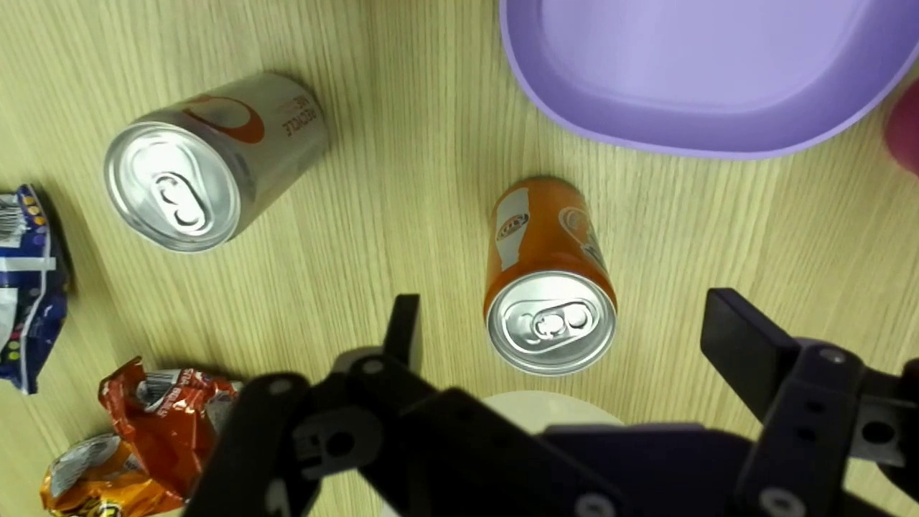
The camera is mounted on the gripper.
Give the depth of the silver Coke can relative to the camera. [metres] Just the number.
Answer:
0.195
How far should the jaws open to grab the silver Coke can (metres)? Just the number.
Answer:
0.054
